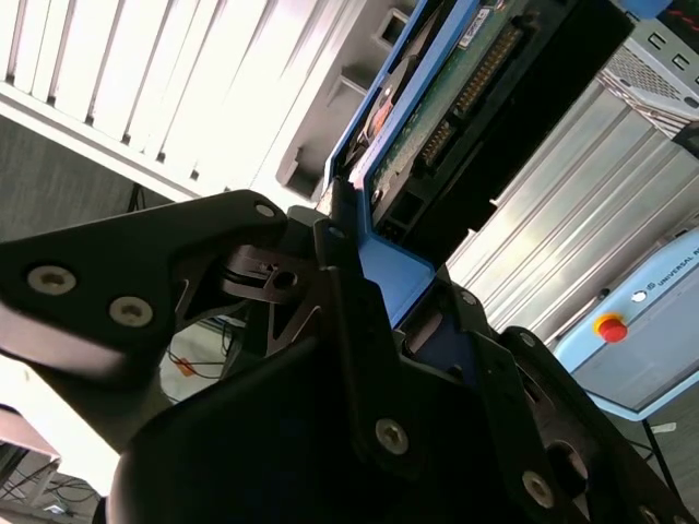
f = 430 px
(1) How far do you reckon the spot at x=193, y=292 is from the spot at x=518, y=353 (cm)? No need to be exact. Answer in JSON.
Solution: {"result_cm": 8}
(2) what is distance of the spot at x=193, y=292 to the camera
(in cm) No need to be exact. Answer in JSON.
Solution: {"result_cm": 10}
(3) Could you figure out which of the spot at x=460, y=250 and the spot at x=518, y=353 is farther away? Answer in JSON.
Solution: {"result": "spot at x=460, y=250"}
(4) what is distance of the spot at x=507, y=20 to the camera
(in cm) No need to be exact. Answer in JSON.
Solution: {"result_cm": 10}
